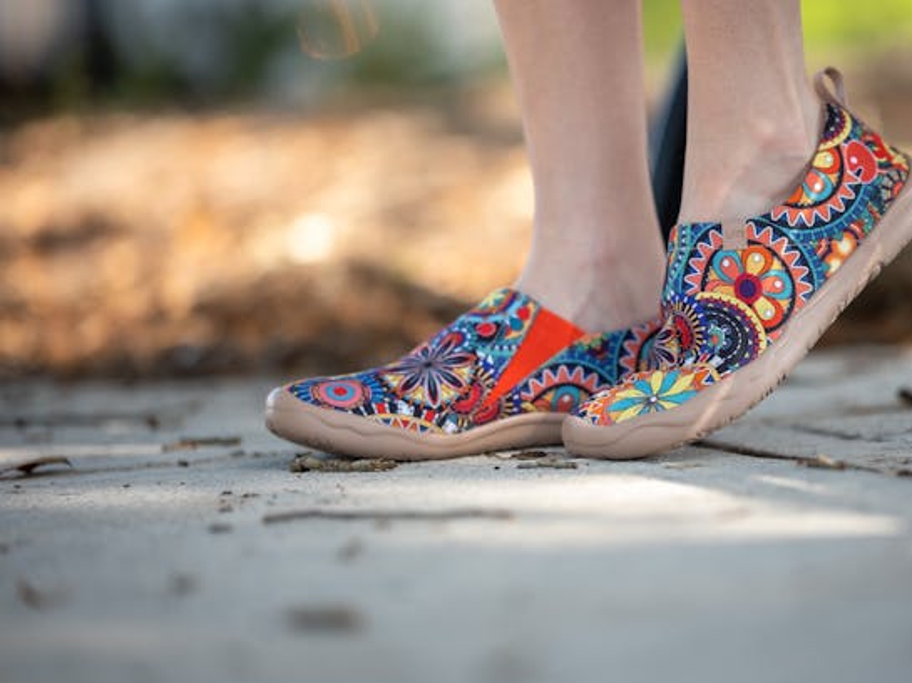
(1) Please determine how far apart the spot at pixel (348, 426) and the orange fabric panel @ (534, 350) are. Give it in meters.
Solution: 0.13
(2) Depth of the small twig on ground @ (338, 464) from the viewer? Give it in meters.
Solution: 1.13
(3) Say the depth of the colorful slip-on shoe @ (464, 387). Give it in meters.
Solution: 1.17
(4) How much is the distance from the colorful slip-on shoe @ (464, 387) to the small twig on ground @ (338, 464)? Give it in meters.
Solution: 0.09
